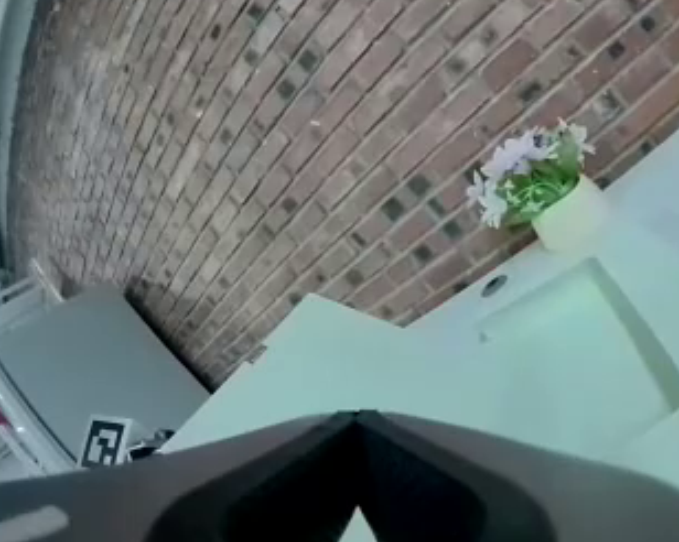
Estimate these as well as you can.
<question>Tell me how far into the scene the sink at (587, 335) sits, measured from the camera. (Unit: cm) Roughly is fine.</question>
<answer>31 centimetres</answer>
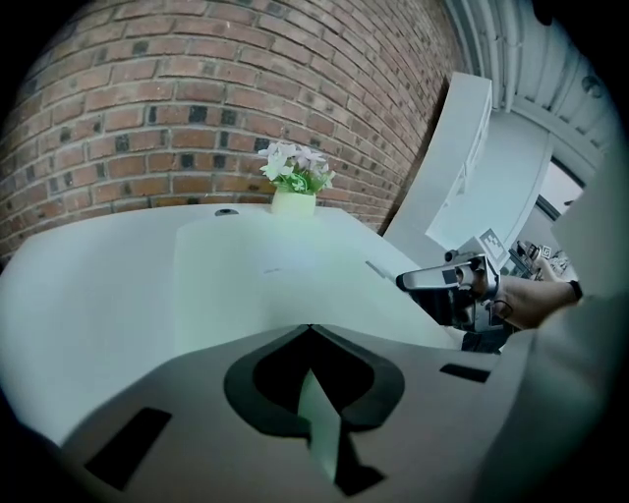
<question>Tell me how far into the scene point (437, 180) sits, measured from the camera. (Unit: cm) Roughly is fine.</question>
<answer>68 centimetres</answer>
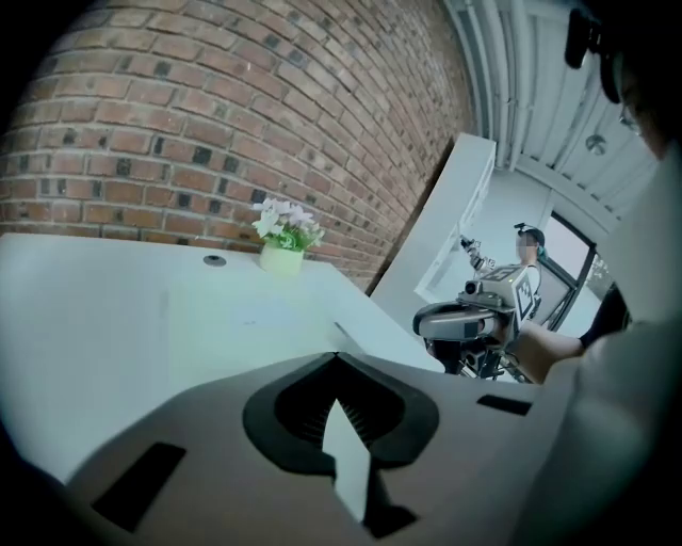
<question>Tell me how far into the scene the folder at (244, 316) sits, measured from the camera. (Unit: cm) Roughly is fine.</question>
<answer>26 centimetres</answer>
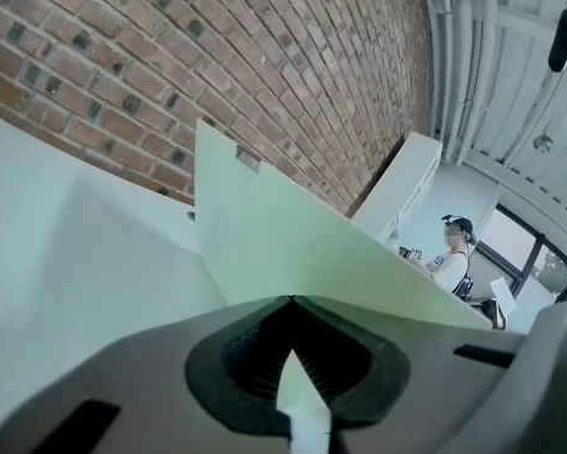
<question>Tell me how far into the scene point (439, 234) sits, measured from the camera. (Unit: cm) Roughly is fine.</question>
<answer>179 centimetres</answer>
